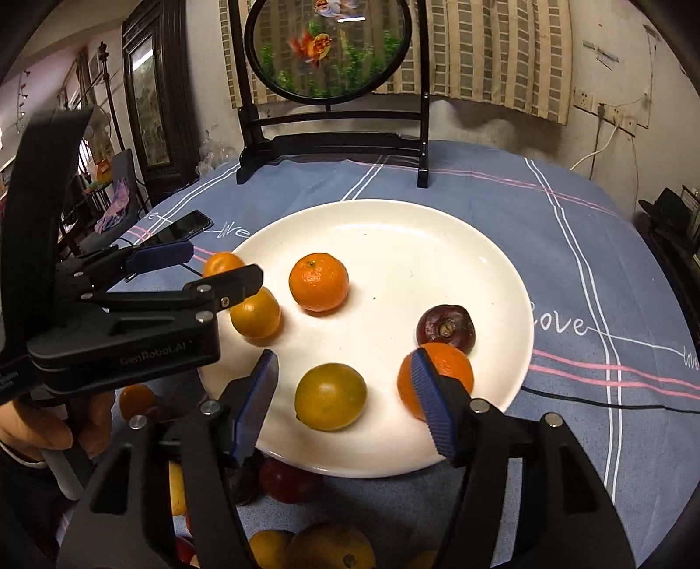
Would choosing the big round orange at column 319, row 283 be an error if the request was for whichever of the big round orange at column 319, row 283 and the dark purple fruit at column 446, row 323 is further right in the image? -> yes
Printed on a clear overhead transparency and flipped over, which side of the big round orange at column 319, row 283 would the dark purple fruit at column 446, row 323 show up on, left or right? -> left
